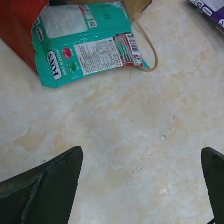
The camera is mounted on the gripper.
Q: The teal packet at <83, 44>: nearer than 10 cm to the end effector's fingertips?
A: No
